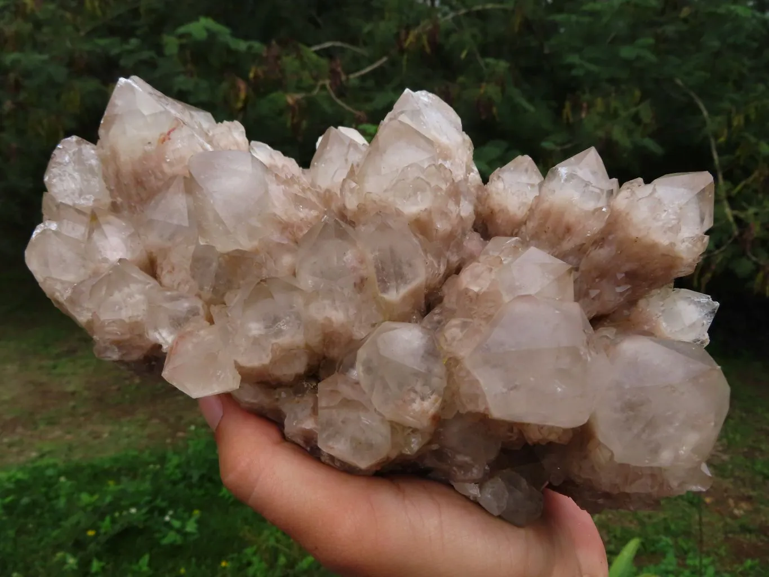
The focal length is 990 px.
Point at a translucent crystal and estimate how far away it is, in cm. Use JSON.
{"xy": [397, 298], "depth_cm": 32.8}
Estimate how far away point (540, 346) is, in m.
0.297
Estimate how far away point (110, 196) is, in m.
0.379
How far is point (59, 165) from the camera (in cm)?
38.6
